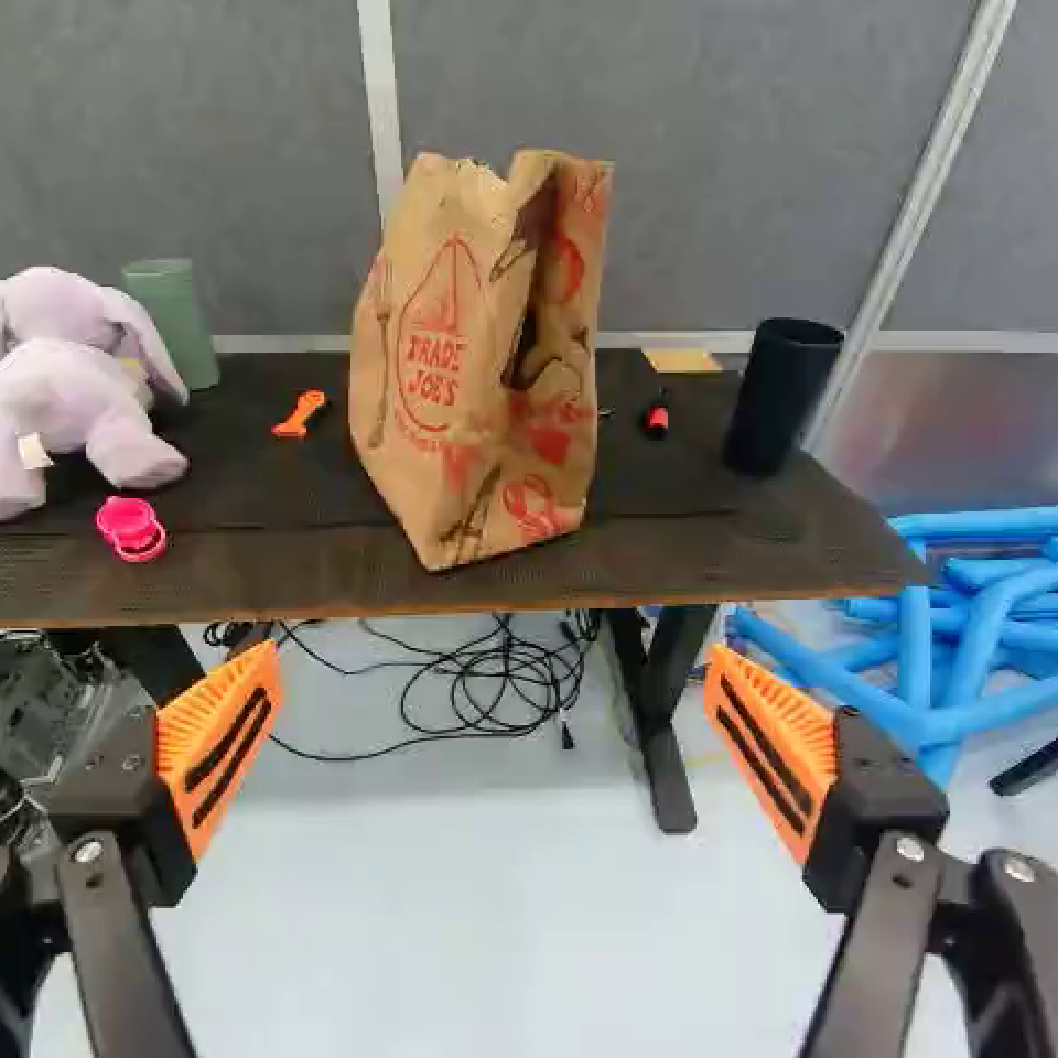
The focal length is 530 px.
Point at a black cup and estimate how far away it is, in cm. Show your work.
Pixel: (783, 395)
Endpoints: (759, 474), (804, 320)
Span in the image = √((804 − 759)² + (474 − 320)²) = 160 px
Physical span ≈ 18.0 cm
Distance = focal length × physical span / span in the image = 530 × 18.0 / 160 = 59.6 cm
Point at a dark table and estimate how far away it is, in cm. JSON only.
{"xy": [285, 532], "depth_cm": 56.7}
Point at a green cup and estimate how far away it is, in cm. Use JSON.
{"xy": [173, 318], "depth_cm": 73.2}
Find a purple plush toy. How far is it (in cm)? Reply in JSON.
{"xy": [65, 395], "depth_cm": 54.4}
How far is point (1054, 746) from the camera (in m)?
0.908
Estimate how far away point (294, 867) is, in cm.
90.1
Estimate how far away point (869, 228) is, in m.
0.926
